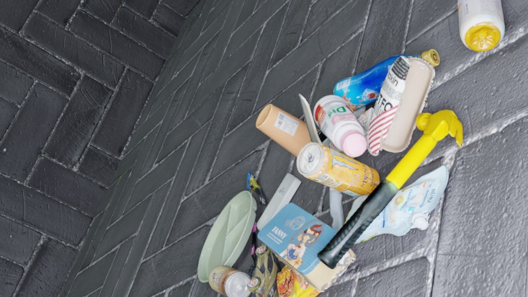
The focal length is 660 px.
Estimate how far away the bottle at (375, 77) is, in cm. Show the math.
Opposite edges: (342, 98), (438, 53)
True size ~ 19.1 cm
Size in pixels = sqrt((438 - 342)**2 + (98 - 53)**2) = 106 px
Distance = focal length * true size / size in pixels = 660 * 19.1 / 106 = 118.9 cm
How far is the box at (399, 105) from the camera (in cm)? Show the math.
Opposite edges: (415, 57), (376, 156)
True size ~ 16.8 cm
Size in pixels = sqrt((415 - 376)**2 + (156 - 57)**2) = 106 px
Distance = focal length * true size / size in pixels = 660 * 16.8 / 106 = 104.6 cm
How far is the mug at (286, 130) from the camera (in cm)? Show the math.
Opposite edges: (263, 107), (311, 142)
True size ~ 12.5 cm
Size in pixels = sqrt((311 - 263)**2 + (142 - 107)**2) = 59 px
Distance = focal length * true size / size in pixels = 660 * 12.5 / 59 = 139.8 cm
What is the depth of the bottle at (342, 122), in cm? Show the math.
Opposite edges: (322, 97), (358, 157)
True size ~ 11.9 cm
Size in pixels = sqrt((358 - 322)**2 + (157 - 97)**2) = 70 px
Distance = focal length * true size / size in pixels = 660 * 11.9 / 70 = 112.2 cm
